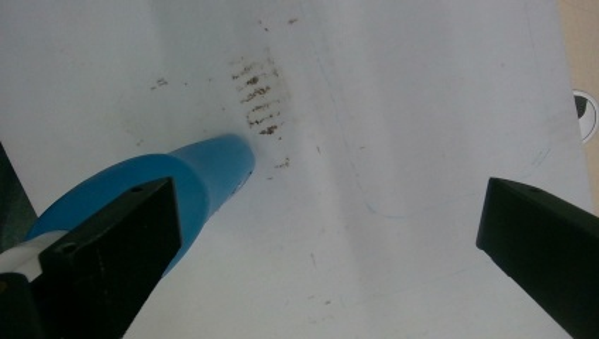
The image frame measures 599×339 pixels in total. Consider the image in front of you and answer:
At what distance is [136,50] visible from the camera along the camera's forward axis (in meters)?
0.266

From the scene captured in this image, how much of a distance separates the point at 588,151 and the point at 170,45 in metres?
0.394

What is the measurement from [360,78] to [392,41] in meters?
0.040

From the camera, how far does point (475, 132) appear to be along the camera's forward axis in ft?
0.898

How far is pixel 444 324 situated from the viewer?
306mm

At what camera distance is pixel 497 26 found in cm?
25.8

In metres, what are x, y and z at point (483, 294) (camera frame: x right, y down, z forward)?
(0.182, 0.124, 0.300)

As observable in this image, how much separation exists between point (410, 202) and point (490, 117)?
103 mm

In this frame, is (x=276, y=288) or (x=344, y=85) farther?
(x=276, y=288)

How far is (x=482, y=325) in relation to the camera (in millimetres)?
305

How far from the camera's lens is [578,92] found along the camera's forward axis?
10.61 inches

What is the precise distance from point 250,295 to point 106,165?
185 millimetres

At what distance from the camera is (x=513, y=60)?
0.263m

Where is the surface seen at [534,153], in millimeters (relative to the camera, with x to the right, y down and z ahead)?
(214, -14, 276)

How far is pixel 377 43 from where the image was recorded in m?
0.262

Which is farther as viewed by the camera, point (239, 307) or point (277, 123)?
point (239, 307)

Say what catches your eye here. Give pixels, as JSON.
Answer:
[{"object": "bottle", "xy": [191, 175]}]
